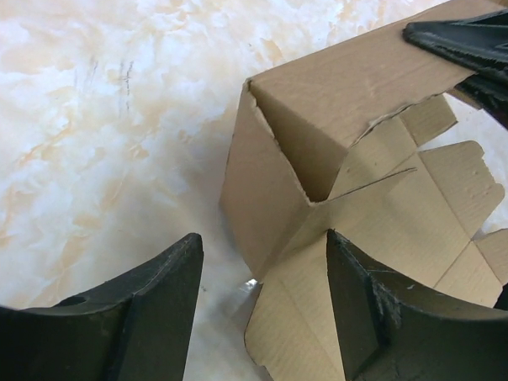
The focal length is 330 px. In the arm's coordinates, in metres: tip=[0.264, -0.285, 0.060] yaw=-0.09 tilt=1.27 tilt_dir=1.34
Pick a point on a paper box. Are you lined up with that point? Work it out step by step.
Paper box: pixel (334, 124)
Spot straight below the gripper: (262, 240)
Offset right in the picture ≈ 0.000 m
Offset up in the picture ≈ 0.025 m
Picture right, in the arm's axes = (cos(yaw), sin(yaw)) = (cos(-0.09), sin(-0.09)) = (0.996, -0.090)
Picture up, in the arm's axes = (-sin(yaw), cos(yaw)) = (0.090, 0.996)
Move = offset right × picture right + offset up × picture up = 0.000 × (0.996, -0.090) + 0.025 × (0.090, 0.996) = (0.002, 0.025) m
Target = tip + move = (0.264, -0.285) + (0.002, 0.025) = (0.266, -0.260) m
Length of the move = √(0.002² + 0.025²) = 0.025 m
Lined up (within 0.02 m)? 0.025 ≥ 0.02, so no
